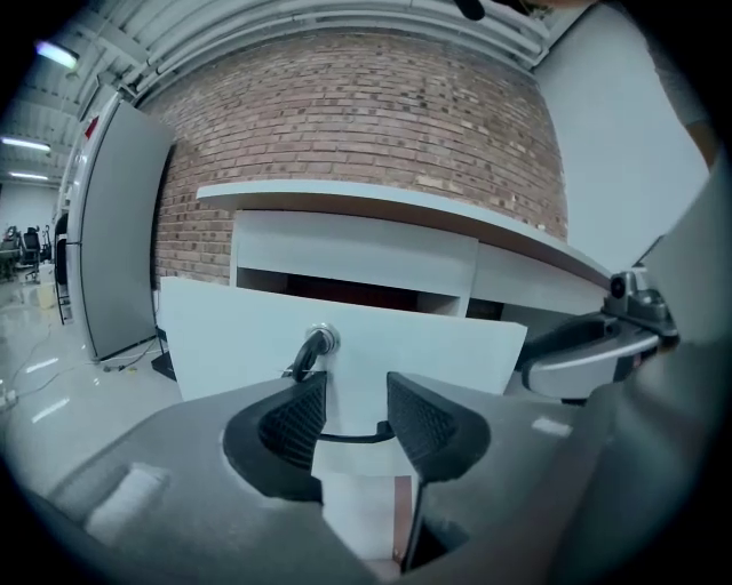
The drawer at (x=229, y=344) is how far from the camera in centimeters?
12.4cm

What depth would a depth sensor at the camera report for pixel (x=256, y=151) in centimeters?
66.8cm

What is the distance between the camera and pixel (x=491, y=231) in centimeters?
15.6cm

